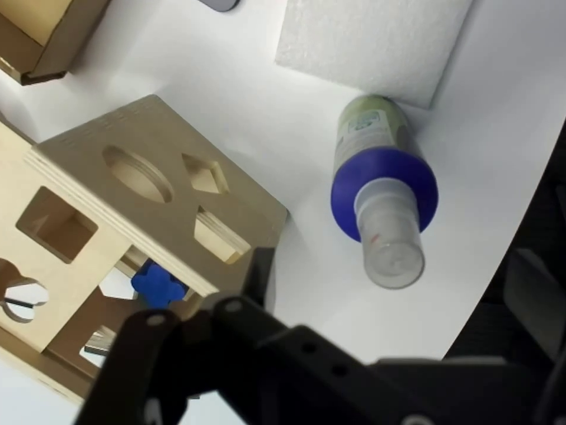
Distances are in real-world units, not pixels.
### Measure the straight-line distance from the spot at pixel (x=338, y=66) to the spot at pixel (x=472, y=113). No need to be exact. Don't use digits.
ten centimetres

### dist the spot at pixel (x=290, y=39) to the spot at pixel (x=347, y=303)? No need to be exact. Don't use digits.
twenty-three centimetres

### Quick one: the spot at pixel (x=347, y=303) or the spot at pixel (x=472, y=113), which is farther out from the camera?
the spot at pixel (x=347, y=303)

### Say which is more distant from the camera: the spot at pixel (x=248, y=146) or the spot at pixel (x=122, y=160).
the spot at pixel (x=248, y=146)

